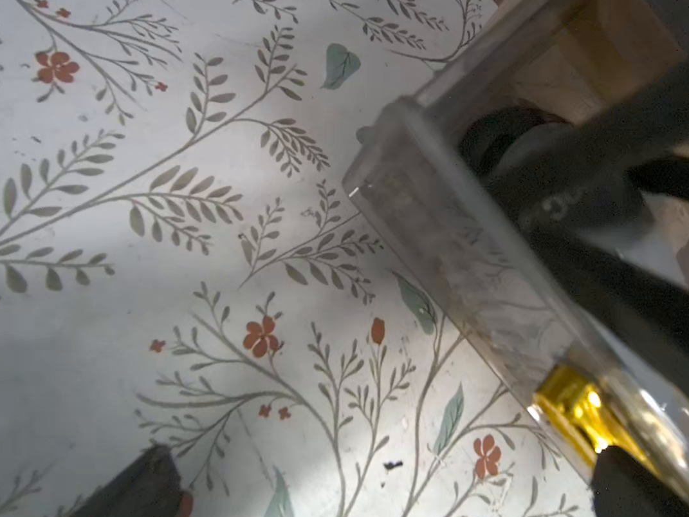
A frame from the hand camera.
estimated depth of the spot at <410, 310>:
0.190 meters
estimated depth of the spot at <260, 265>:
0.167 meters
estimated depth of the spot at <153, 302>:
0.148 meters
estimated depth of the spot at <118, 389>:
0.138 meters
estimated depth of the spot at <493, 480>:
0.183 meters
estimated depth of the spot at <55, 162>:
0.148 meters
